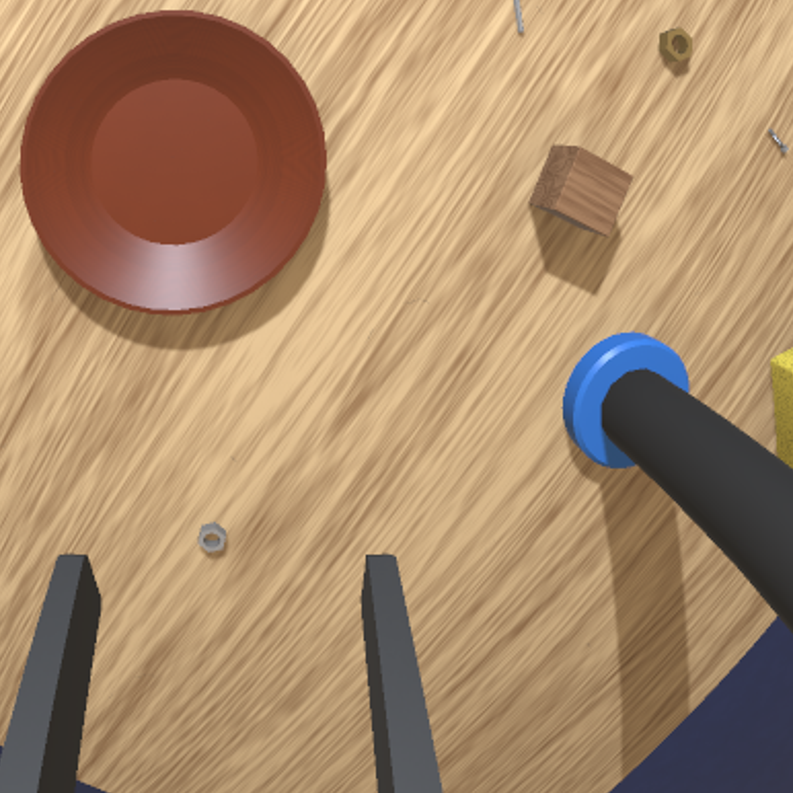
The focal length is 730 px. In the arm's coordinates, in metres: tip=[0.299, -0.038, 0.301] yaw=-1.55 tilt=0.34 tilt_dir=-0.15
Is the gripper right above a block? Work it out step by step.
Block: pixel (582, 190)
Going straight down, the gripper lands at: (229, 278)
Gap right in the picture: about 0.192 m
Gap up in the picture: about 0.052 m
Picture right, in the arm's axes = (cos(yaw), sin(yaw)) = (cos(-1.55), sin(-1.55)) = (0.021, -1.000)
Picture up, in the arm's axes = (-sin(yaw), cos(yaw)) = (1.000, 0.021)
Move = gap right * picture right + gap up * picture up = 0.192 * (0.021, -1.000) + 0.052 * (1.000, 0.021) = (0.056, -0.191) m
New position = tip + move = (0.299, -0.038) + (0.056, -0.191) = (0.355, -0.229) m
Distance to move = sqrt(0.056^2 + (-0.191)^2) = 0.199 m
Lined up (within 0.02 m)? 0.199 >= 0.02, so no
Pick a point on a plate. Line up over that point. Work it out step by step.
Plate: pixel (173, 163)
Going straight down, the gripper lands at: (229, 278)
Gap right in the picture: about -0.030 m
Gap up in the picture: about 0.064 m
Picture right, in the arm's axes = (cos(yaw), sin(yaw)) = (cos(-1.55), sin(-1.55)) = (0.021, -1.000)
Picture up, in the arm's axes = (-sin(yaw), cos(yaw)) = (1.000, 0.021)
Move = gap right * picture right + gap up * picture up = -0.030 * (0.021, -1.000) + 0.064 * (1.000, 0.021) = (0.063, 0.031) m
New position = tip + move = (0.299, -0.038) + (0.063, 0.031) = (0.362, -0.007) m
Distance to move = sqrt(0.063^2 + 0.031^2) = 0.070 m
Lined up already (within 0.02 m)? 0.070 >= 0.02, so no
